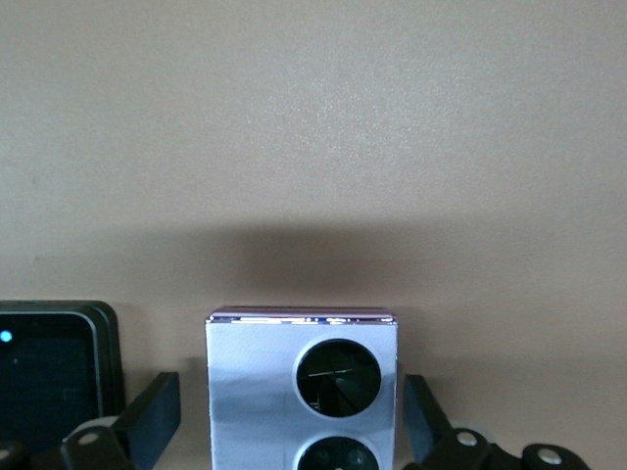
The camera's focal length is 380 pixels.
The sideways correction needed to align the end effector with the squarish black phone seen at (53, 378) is 0.095m to the left.
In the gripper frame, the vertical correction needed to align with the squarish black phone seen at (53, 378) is 0.007m up.
